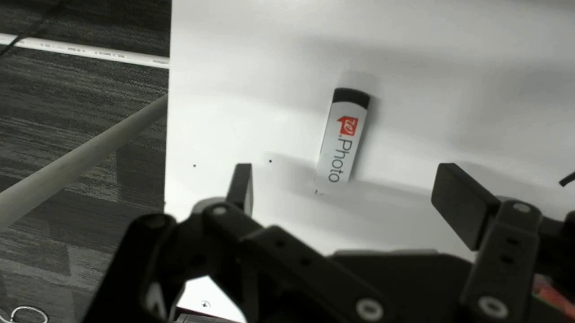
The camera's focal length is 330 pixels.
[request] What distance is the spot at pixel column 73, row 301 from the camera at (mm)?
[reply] About 1786 millimetres from the camera.
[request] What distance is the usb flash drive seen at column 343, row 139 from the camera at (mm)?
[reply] About 178 millimetres from the camera.
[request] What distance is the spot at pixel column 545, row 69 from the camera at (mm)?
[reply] About 155 millimetres from the camera.
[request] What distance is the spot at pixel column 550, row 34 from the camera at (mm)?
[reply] About 149 millimetres from the camera.
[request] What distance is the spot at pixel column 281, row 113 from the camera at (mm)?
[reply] About 183 millimetres from the camera.
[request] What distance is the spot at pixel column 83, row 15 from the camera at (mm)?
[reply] About 1120 millimetres from the camera.
